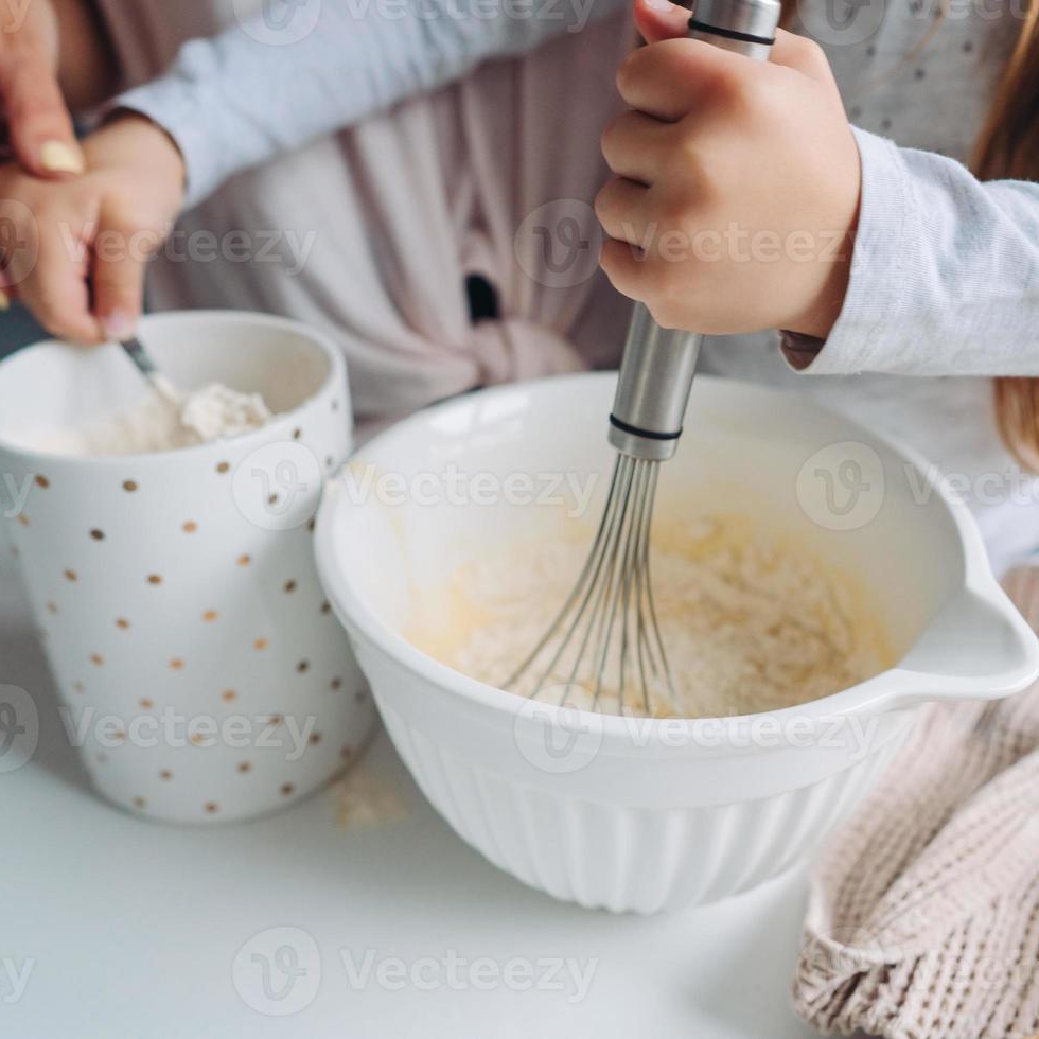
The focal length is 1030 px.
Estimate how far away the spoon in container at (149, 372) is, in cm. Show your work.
Edge pixels: (126, 338), (177, 406)
True span: about 3.5 cm
Apparent span = sqrt((177 - 126)^2 + (406 - 338)^2) = 85 px
Depth = focal length * true span / apparent span = 1030 * 3.5 / 85 = 42.4 cm
